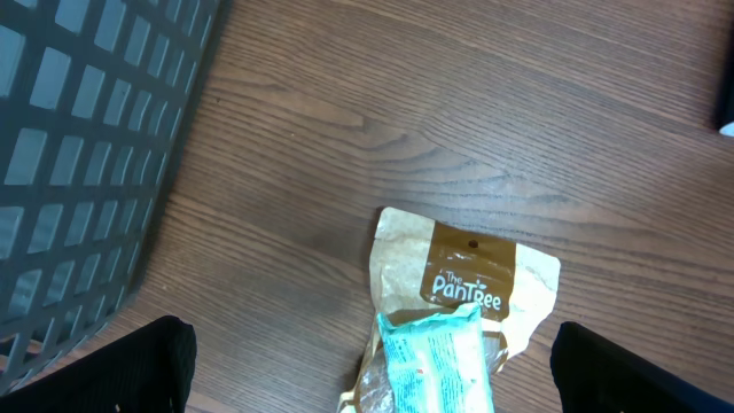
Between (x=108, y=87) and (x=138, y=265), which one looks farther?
(x=138, y=265)

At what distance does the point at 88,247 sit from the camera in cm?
21.9

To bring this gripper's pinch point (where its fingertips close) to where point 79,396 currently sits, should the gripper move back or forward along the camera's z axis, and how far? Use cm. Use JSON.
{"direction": "back", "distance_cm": 3.3}

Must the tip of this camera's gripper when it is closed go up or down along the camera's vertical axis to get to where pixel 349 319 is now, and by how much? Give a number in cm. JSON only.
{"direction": "down", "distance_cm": 6.4}

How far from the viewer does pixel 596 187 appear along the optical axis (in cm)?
31.4

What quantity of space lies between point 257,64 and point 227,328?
23.4 centimetres

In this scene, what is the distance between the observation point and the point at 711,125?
1.011 ft

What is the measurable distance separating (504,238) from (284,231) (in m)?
0.19

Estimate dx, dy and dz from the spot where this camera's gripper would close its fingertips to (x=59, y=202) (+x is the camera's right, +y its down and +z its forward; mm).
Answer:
(-149, -36, 84)

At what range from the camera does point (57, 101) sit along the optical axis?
157 millimetres

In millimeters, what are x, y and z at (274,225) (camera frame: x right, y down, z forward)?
(-82, 16, 326)

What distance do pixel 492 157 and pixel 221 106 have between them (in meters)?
0.24

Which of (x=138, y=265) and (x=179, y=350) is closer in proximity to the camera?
(x=179, y=350)

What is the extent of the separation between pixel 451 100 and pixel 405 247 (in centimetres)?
13.1

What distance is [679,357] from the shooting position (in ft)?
1.03

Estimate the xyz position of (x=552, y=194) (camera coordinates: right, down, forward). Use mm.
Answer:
(156, -11, 315)

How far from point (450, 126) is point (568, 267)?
0.16 metres

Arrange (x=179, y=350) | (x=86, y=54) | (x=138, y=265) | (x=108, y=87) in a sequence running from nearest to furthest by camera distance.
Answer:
1. (x=179, y=350)
2. (x=86, y=54)
3. (x=108, y=87)
4. (x=138, y=265)

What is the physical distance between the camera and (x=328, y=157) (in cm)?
32.2

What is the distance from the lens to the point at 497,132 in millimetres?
316

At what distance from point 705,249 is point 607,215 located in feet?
0.29

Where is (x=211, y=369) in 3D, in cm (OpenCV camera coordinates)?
(-14.1, 14.6, 33.2)

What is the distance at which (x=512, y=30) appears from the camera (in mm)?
313

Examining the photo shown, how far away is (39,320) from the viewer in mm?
195

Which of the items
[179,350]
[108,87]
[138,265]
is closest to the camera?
[179,350]

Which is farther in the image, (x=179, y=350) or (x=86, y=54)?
(x=86, y=54)

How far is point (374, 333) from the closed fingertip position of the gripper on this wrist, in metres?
0.23
